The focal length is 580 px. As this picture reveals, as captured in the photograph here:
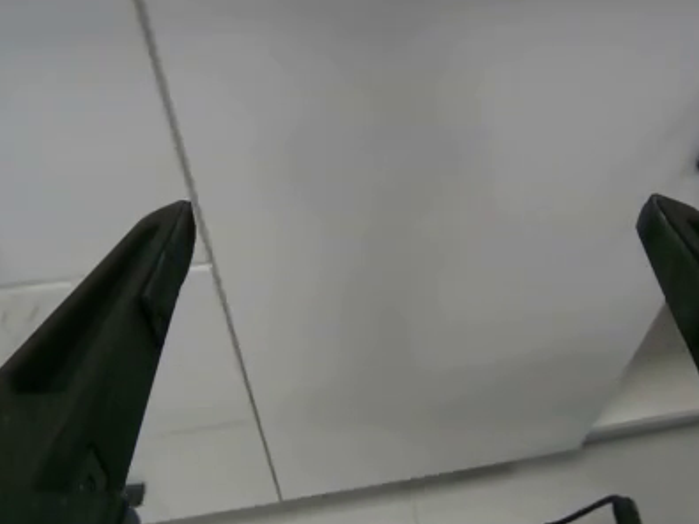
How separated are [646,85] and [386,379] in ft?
1.072

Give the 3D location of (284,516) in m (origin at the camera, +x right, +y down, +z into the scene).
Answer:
(-0.089, 0.346, 0.799)

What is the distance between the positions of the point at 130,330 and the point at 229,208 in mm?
277

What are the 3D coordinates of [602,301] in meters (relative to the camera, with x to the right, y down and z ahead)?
(0.225, 0.035, 0.505)

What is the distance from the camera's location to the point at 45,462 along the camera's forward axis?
0.071m

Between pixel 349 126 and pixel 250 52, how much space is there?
70 mm

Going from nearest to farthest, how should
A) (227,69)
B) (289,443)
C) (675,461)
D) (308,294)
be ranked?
(227,69)
(308,294)
(289,443)
(675,461)

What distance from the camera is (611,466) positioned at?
82.8 centimetres

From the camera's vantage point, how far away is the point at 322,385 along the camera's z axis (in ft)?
1.737

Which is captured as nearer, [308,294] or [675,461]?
[308,294]

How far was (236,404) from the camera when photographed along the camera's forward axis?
53.5 cm

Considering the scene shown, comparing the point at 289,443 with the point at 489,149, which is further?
the point at 289,443

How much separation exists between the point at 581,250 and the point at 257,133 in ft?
0.884

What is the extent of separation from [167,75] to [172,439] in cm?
38.3

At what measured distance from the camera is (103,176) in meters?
0.341

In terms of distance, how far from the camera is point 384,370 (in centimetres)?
52.8

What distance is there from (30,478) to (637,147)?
0.401 m

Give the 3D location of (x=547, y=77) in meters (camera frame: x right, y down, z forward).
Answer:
(0.115, -0.108, 0.330)

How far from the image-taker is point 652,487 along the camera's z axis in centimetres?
80.8

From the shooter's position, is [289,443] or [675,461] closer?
[289,443]

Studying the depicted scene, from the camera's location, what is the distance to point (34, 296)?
40.5 cm

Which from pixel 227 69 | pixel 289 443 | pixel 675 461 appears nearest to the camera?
pixel 227 69

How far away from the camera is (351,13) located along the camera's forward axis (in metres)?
0.287
